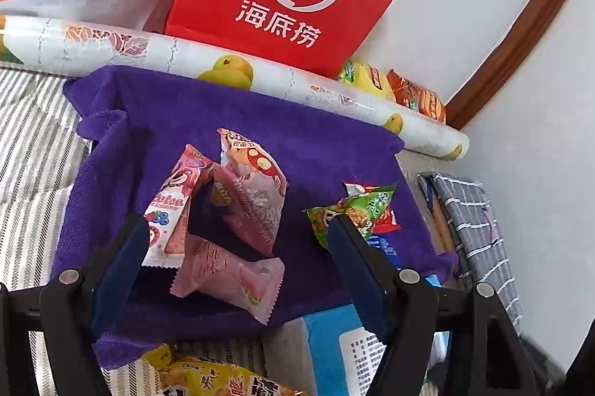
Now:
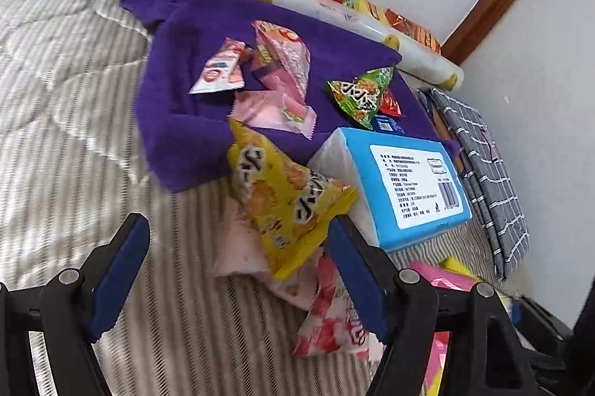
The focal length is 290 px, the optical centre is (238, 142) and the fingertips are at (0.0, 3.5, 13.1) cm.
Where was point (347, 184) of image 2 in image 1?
[298, 389]
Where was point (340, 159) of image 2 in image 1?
[298, 352]
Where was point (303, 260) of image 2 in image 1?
out of view
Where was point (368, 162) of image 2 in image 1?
[331, 360]
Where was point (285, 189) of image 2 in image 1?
out of view
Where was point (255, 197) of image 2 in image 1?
out of view
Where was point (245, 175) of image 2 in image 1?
out of view
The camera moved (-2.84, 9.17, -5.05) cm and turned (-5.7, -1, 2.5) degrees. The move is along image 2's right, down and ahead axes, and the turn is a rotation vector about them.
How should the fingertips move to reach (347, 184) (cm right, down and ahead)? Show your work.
Match in image 1: (298, 389)
Lens distortion: too large to triangulate
Estimated depth ≈ 18.1 cm
Right of the camera ≈ 7.2 cm
Down from the camera ≈ 2.8 cm
From the fingertips = (right, down, depth) − fingertips = (7.2, 2.8, 18.1) − (0.0, 3.5, 13.1) = (7.2, -0.7, 5.0) cm
If I closed now, would that point be between the fingertips? no
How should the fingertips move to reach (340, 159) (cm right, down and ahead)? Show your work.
Match in image 1: (298, 352)
Lens distortion: too large to triangulate
Estimated depth ≈ 18.9 cm
Right of the camera ≈ 7.0 cm
Down from the camera ≈ 1.2 cm
From the fingertips = (right, down, depth) − fingertips = (7.0, 1.2, 18.9) − (0.0, 3.5, 13.1) = (7.0, -2.3, 5.8) cm
If I closed now, would that point be between the fingertips? no
